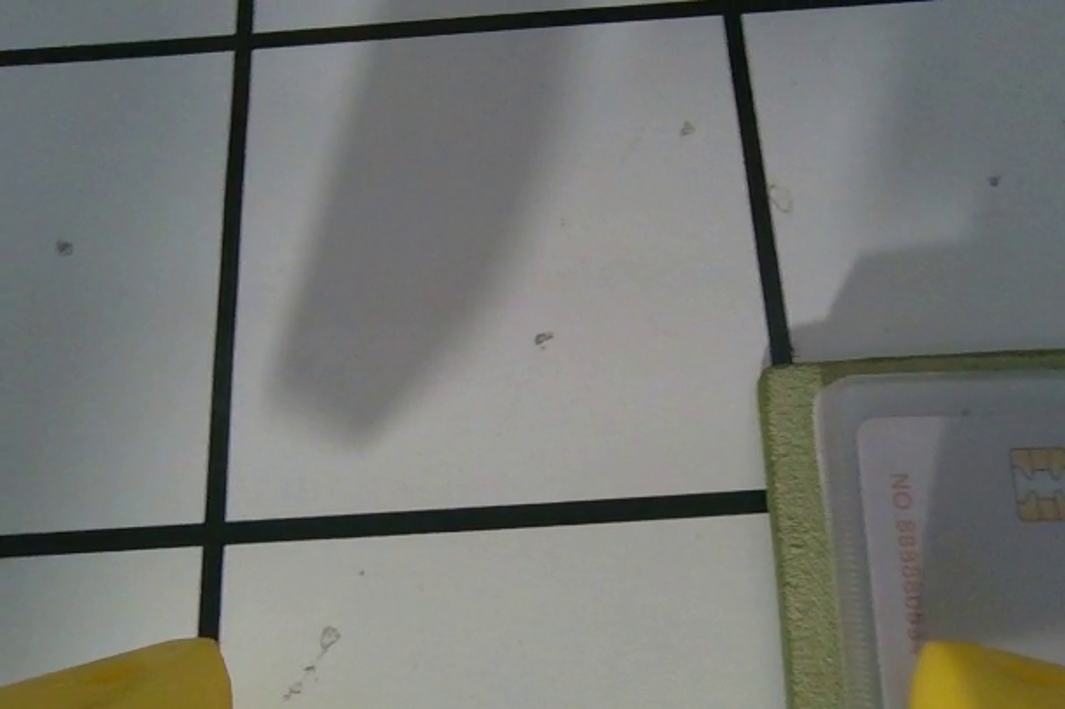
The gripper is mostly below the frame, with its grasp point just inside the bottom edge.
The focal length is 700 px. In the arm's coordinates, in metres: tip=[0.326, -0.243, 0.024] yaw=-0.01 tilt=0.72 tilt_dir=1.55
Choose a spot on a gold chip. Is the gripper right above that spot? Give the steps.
Gold chip: pixel (1044, 482)
Spot straight below the gripper: (566, 665)
Gap right in the image ≈ 0.075 m
Gap up in the image ≈ 0.028 m
Image right, in the arm's axes = (cos(yaw), sin(yaw)) = (cos(-0.01), sin(-0.01)) = (1.000, -0.010)
Image up, in the arm's axes = (-sin(yaw), cos(yaw)) = (0.010, 1.000)
Move = gap right × image right + gap up × image up = 0.075 × (1.000, -0.010) + 0.028 × (0.010, 1.000) = (0.075, 0.027) m
New position = tip + move = (0.326, -0.243) + (0.075, 0.027) = (0.401, -0.216) m
Distance to move = √(0.075² + 0.027²) = 0.080 m
Lined up (within 0.02 m)? 0.080 ≥ 0.02, so no
